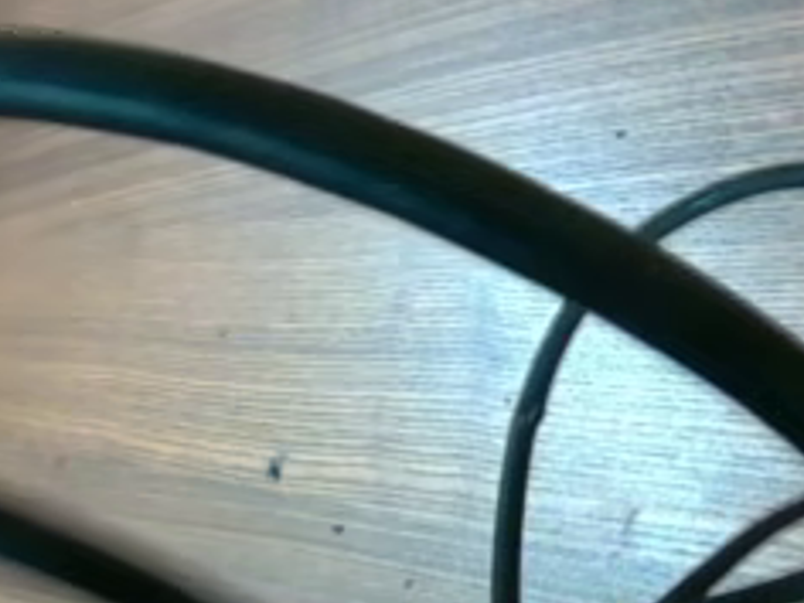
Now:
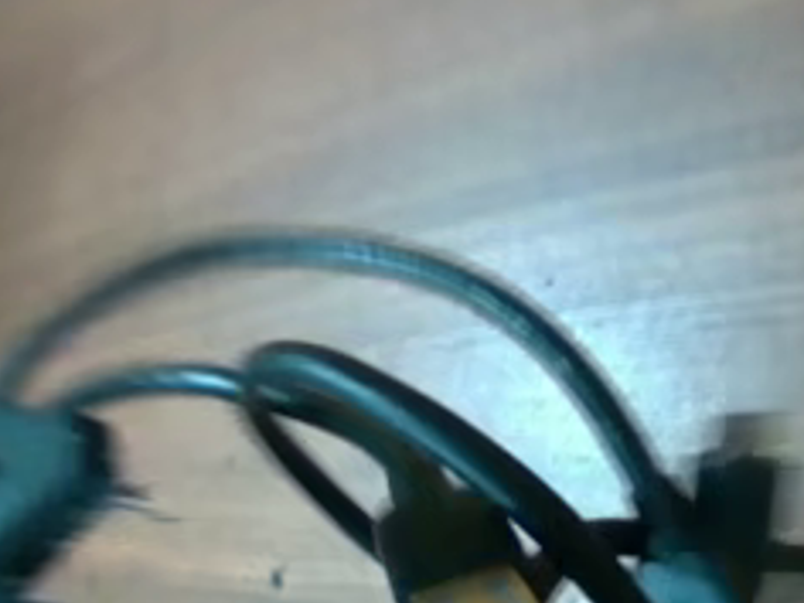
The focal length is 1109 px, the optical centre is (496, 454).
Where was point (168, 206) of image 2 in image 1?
[155, 34]
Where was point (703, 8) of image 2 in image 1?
out of view
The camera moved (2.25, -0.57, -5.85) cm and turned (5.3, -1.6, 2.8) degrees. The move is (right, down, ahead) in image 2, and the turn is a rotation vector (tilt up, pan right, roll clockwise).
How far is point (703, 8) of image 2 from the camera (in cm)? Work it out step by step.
In image 1: out of view, so can't triangulate
Depth: about 36.4 cm
